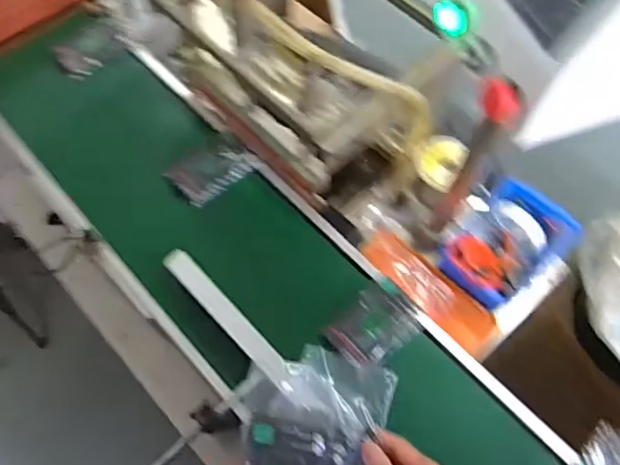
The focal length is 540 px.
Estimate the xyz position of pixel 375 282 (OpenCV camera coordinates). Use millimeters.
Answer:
(93, 73, 792)

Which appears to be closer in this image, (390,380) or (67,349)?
(390,380)

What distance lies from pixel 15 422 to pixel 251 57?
51.80 inches

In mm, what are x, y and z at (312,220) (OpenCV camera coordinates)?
(2, -18, 855)

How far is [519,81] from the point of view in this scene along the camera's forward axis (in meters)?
0.507

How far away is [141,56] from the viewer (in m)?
1.004

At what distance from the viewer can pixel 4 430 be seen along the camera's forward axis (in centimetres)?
144.3

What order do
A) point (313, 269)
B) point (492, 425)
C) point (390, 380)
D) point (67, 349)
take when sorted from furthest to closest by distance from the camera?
point (67, 349)
point (313, 269)
point (492, 425)
point (390, 380)

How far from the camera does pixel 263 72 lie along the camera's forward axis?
0.718 metres

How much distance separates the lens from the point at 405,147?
90.1cm

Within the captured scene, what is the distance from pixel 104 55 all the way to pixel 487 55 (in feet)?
2.495

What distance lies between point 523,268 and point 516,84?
16.57 inches

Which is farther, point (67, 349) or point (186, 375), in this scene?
point (67, 349)

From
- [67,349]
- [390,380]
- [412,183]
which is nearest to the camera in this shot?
[390,380]

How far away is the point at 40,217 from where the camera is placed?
875 mm

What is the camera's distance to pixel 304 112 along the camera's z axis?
0.698 metres

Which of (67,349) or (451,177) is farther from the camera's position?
(67,349)

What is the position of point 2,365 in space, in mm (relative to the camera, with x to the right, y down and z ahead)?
(-876, 376, 1457)

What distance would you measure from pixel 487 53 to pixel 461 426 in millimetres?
466

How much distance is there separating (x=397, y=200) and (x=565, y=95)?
0.989ft

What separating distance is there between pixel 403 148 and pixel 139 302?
1.606ft

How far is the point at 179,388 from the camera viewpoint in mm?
809

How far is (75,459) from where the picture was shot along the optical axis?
148.2 cm
